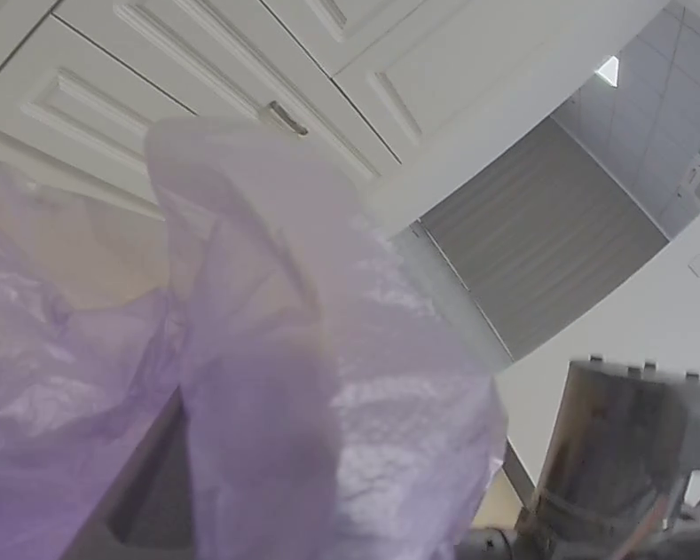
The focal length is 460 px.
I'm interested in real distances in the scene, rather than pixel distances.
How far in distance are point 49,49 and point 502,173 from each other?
21.076ft

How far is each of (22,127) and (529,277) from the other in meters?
6.017

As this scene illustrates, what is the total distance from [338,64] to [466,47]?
0.903ft

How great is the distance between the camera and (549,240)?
5786 millimetres

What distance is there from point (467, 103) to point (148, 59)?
2.236ft

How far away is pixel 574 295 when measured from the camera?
218.39 inches

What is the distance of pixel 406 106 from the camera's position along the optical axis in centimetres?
83.6

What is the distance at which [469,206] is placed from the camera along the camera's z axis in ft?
21.263

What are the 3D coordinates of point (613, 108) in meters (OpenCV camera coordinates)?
(2.962, -1.646, 4.625)

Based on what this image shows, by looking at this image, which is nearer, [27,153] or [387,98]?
[27,153]

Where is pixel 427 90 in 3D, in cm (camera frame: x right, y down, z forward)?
(15.6, -34.5, 82.4)

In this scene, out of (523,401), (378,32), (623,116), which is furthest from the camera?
(623,116)

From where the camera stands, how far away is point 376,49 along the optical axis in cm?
67.2

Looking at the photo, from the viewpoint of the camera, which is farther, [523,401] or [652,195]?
[652,195]

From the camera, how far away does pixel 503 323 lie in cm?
591.3

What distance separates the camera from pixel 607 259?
545.9 cm

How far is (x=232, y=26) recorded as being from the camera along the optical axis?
0.499 meters

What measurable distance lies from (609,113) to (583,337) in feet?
12.326

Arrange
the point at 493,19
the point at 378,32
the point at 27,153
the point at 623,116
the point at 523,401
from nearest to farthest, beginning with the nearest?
the point at 27,153
the point at 378,32
the point at 493,19
the point at 523,401
the point at 623,116

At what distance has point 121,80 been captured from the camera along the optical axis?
486mm

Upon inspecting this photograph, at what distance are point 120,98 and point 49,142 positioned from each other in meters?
0.122

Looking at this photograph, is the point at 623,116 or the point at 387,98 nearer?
the point at 387,98

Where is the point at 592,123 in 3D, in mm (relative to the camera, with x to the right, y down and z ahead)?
(2976, -1663, 5174)
